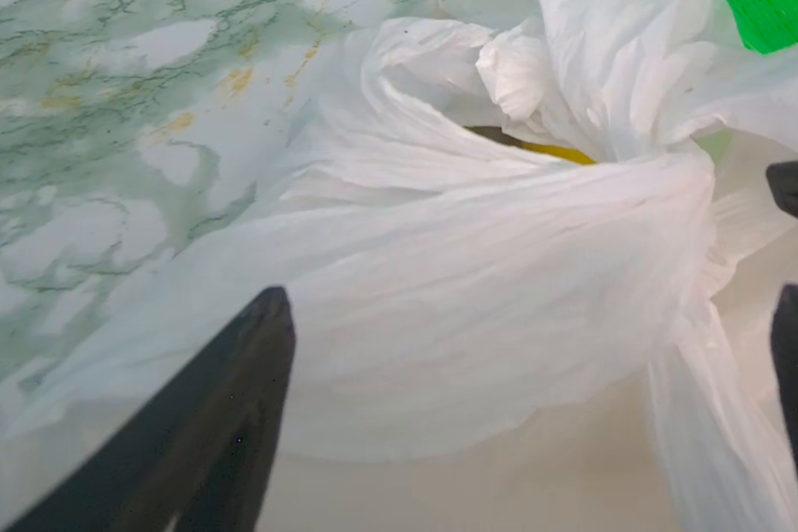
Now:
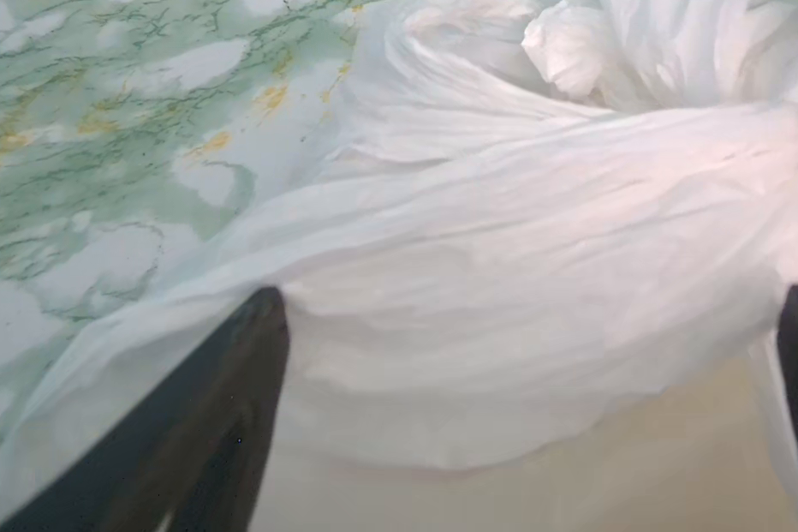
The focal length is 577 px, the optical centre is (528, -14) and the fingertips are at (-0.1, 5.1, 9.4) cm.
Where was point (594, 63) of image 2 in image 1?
[537, 90]
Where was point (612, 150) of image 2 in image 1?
[548, 203]
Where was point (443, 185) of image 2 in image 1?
[402, 230]
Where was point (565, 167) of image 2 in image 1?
[509, 219]
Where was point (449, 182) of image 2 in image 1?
[407, 227]
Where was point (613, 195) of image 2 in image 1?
[548, 242]
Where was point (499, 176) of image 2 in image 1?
[452, 225]
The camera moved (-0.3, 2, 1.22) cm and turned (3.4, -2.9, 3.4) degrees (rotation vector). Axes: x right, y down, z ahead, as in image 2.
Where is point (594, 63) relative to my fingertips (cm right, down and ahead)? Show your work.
Match in image 1: (537, 90)
Lens distortion: small
Without the rotation = (537, 90) rotated by (-3.4, 2.9, -3.4) degrees = (574, 124)
Shift in y = 124 - 63 = 61 px
Pixels from centre = 124 - (-14) = 138 px
Depth = (focal length * move down - pixels from centre * move ahead) / shift = (577 * 2 - 138 * 1.22) / 61 = (1154 - 168.36) / 61 = 985.64 / 61 = 16.2 cm
Right of the camera ~ 1.8 cm
Down from the camera ~ 2.0 cm
From the fingertips = (right, down, depth) - fingertips = (1.8, 2.0, 16.2) - (-0.1, 5.1, 9.4) = (1.9, -3.1, 6.8) cm
Is that point where the fingertips would close? no
